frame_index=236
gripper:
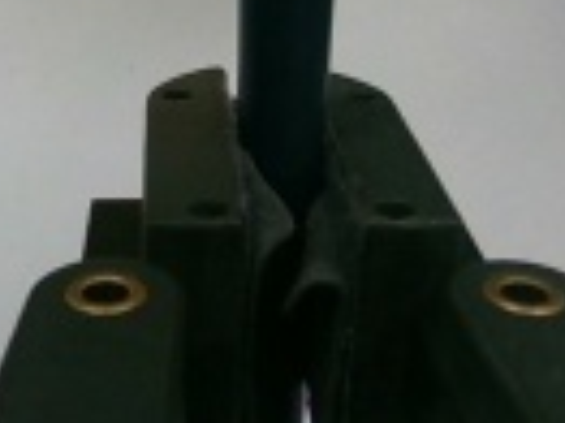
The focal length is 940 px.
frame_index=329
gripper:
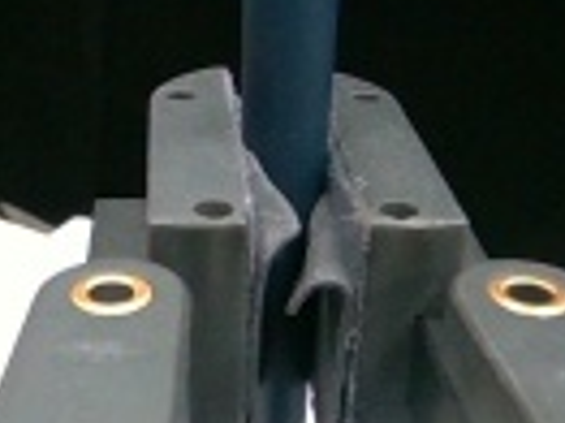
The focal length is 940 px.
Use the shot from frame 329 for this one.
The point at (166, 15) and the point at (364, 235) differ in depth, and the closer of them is the point at (364, 235).
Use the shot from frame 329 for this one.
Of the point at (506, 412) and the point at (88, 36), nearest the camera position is the point at (506, 412).
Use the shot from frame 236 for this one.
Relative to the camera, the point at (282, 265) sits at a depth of 0.085 m.
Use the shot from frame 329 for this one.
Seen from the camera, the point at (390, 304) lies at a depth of 0.085 m.
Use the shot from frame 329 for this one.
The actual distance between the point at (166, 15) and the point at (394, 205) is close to 1.103 m.
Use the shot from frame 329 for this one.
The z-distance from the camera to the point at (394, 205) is 0.086 m.
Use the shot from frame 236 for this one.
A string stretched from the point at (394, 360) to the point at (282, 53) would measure 0.028 m.
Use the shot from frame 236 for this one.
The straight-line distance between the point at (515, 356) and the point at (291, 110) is 0.032 m.
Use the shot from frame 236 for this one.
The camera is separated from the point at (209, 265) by 0.075 m.
